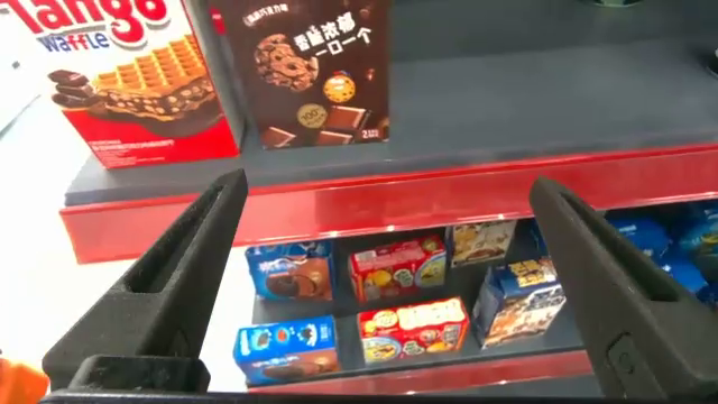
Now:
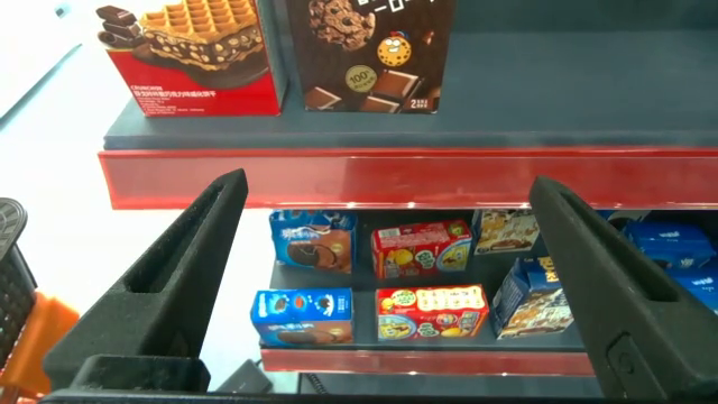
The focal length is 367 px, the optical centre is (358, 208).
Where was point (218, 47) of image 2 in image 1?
[171, 99]
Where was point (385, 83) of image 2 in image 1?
[335, 118]
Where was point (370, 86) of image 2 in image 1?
[322, 122]
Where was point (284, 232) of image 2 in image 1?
[261, 266]
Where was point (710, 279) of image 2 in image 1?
[668, 267]
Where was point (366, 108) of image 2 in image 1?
[321, 142]
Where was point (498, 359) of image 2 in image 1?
[485, 369]
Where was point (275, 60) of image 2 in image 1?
[229, 105]
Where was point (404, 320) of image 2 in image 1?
[388, 341]
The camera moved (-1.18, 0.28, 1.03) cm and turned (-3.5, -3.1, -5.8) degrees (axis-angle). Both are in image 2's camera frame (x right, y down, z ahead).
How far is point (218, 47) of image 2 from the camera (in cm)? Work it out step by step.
In image 1: (171, 99)
Lens distortion: small
Corrected for the turn = (171, 99) rotated by (3.5, 3.1, 5.8) degrees = (205, 60)
Parallax in x = 205 - 218 = -13 px
Pixels from centre = 205 - 358 = -153 px
Depth = (focal length × move right - pixels from centre × move ahead) / parallax = (367 × (-1.18) - (-153) × 1.03) / (-13) = (-433.06 - (-157.59)) / (-13) = -275.47 / (-13) = 21.2 cm
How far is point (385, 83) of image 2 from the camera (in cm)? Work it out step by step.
In image 1: (335, 118)
Lens distortion: small
Corrected for the turn = (335, 118) rotated by (3.5, 3.1, 5.8) degrees = (365, 93)
Parallax in x = 365 - 385 = -20 px
Pixels from centre = 365 - 358 = 7 px
Depth = (focal length × move right - pixels from centre × move ahead) / parallax = (367 × (-1.18) - 7 × 1.03) / (-20) = (-433.06 - 7.21) / (-20) = -440.27 / (-20) = 22.0 cm
